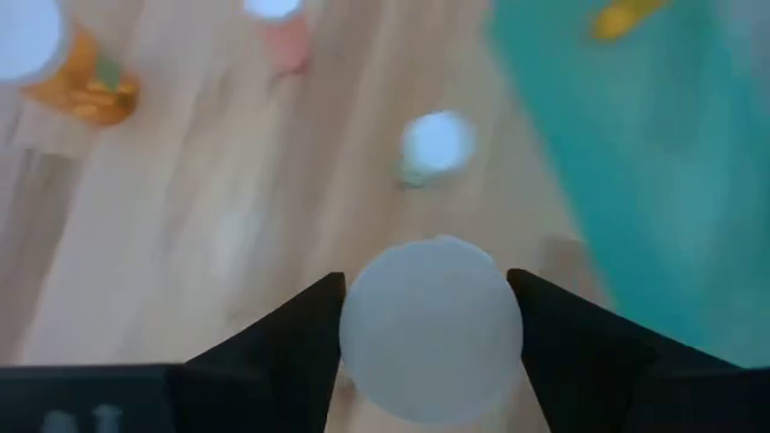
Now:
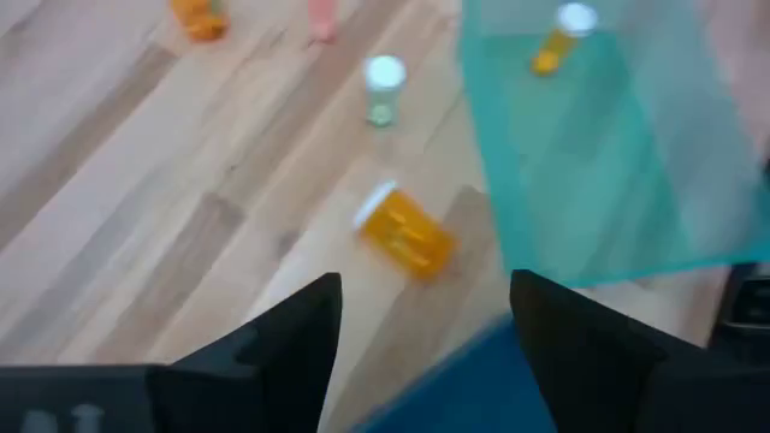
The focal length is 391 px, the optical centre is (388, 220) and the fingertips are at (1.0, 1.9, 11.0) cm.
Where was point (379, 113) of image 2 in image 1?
[413, 171]
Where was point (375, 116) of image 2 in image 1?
[410, 175]
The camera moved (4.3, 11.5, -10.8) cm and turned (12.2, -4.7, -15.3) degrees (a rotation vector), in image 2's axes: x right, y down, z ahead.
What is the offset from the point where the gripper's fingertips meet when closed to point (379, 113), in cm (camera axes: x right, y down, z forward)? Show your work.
Same point in image 1: (413, 171)
Lens distortion: small
Without the rotation = (413, 171) rotated by (-12.2, 4.7, 15.3) degrees = (446, 266)
Shift in y = 266 − 113 = 153 px
Pixels from centre = 266 − 220 = 46 px
Depth = (focal length × move down − pixels from centre × move ahead) / shift = (391 × 11.5 − 46 × (-10.8)) / 153 = (4496.5 − (-496.8)) / 153 = 4993.3 / 153 = 32.6 cm
Right of the camera = (x − centre x) × depth / focal length = (379 − 388) × 32.6 / 391 = -0.8 cm
Down from the camera = (y − centre y) × depth / focal length = (113 − 220) × 32.6 / 391 = -8.9 cm
Offset = (right, down, depth) − fingertips = (-0.8, -8.9, 32.6) − (1.0, 1.9, 11.0) = (-1.8, -10.8, 21.6) cm
If I closed now, would that point be between the fingertips? no
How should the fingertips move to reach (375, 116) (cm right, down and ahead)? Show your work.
Same point in image 1: (410, 175)
Lens distortion: small
Without the rotation = (410, 175) rotated by (-12.2, 4.7, 15.3) degrees = (442, 269)
Shift in y = 269 − 116 = 153 px
Pixels from centre = 269 − 220 = 49 px
Depth = (focal length × move down − pixels from centre × move ahead) / shift = (391 × 11.5 − 49 × (-10.8)) / 153 = (4496.5 − (-529.2)) / 153 = 5025.7 / 153 = 32.8 cm
Right of the camera = (x − centre x) × depth / focal length = (375 − 388) × 32.8 / 391 = -1.1 cm
Down from the camera = (y − centre y) × depth / focal length = (116 − 220) × 32.8 / 391 = -8.7 cm
Offset = (right, down, depth) − fingertips = (-1.1, -8.7, 32.8) − (1.0, 1.9, 11.0) = (-2.1, -10.6, 21.8) cm
If I closed now, would that point be between the fingertips? no
